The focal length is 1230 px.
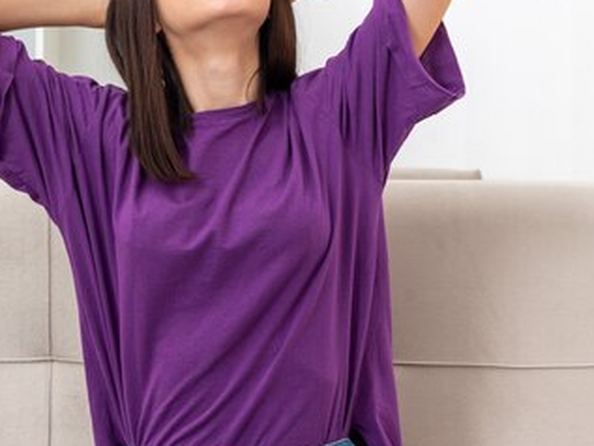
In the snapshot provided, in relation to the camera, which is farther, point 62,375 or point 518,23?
point 518,23

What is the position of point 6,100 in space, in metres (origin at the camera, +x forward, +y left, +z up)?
(1.60, 0.38, 0.16)

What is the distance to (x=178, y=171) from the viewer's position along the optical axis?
155 centimetres

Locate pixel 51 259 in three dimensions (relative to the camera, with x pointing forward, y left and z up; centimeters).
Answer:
(183, 37, -5)

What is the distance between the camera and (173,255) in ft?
4.97

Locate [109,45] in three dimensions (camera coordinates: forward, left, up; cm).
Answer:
(168, 26, 24)

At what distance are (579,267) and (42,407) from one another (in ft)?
2.71

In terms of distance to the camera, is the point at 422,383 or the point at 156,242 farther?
the point at 422,383

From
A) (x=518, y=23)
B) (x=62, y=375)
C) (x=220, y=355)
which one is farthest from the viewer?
(x=518, y=23)

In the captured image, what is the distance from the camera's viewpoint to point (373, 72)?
62.9 inches

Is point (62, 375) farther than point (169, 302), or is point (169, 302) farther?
point (62, 375)

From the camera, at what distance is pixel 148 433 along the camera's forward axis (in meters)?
1.51

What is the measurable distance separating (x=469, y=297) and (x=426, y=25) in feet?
1.49

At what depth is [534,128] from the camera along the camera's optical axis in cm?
330

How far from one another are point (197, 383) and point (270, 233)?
203 millimetres

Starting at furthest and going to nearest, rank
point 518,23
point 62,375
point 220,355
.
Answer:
point 518,23 > point 62,375 > point 220,355

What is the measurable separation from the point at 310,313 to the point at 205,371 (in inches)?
5.8

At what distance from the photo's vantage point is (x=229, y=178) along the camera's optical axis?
1561 millimetres

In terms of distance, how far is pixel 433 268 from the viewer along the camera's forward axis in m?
1.84

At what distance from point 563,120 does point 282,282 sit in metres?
1.96

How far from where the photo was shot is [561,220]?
186 cm

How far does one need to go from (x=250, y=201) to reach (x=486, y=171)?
1881mm

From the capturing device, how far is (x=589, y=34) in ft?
10.7
